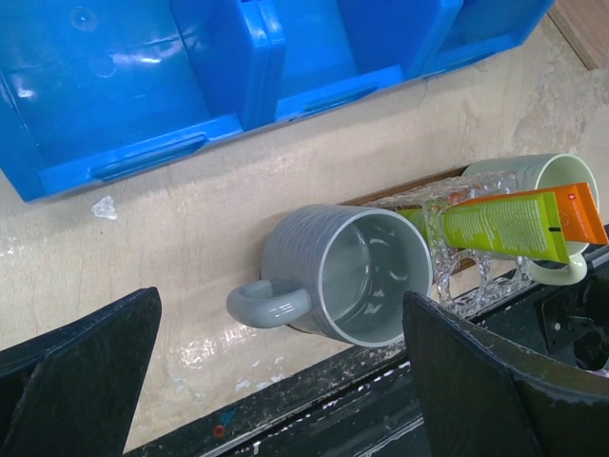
Along the gripper's pointing direction, the green tube at x=512, y=224 lies ahead of the fingertips by 9.8 cm.
I need to move sideways to line up with the grey mug at x=346, y=254, and the move is 4.6 cm right.
The horizontal offset in the image from the tool tip to the green tube at x=512, y=224 is 14.3 cm right.
Seen from the camera, the grey mug at x=346, y=254 lies at a depth of 34.2 cm.
